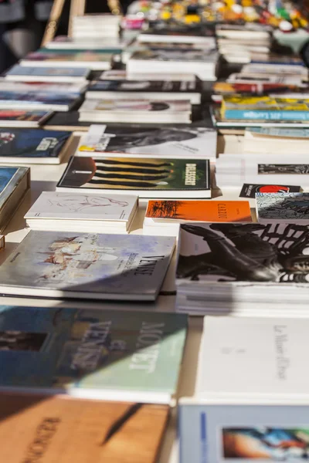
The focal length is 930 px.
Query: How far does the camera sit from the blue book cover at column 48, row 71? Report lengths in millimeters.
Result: roughly 2440 mm
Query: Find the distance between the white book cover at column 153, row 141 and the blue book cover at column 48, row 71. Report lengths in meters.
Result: roughly 0.627 m
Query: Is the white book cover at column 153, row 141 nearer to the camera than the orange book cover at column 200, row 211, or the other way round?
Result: the orange book cover
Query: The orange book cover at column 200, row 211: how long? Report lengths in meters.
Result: roughly 0.182 m
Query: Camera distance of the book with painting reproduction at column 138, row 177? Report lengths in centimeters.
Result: roughly 176.8 cm
